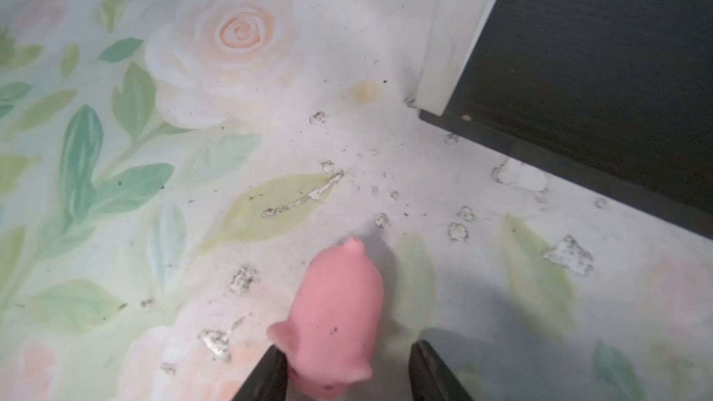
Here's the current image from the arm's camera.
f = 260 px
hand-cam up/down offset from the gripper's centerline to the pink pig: up by 0.016 m
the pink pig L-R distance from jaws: left by 0.005 m
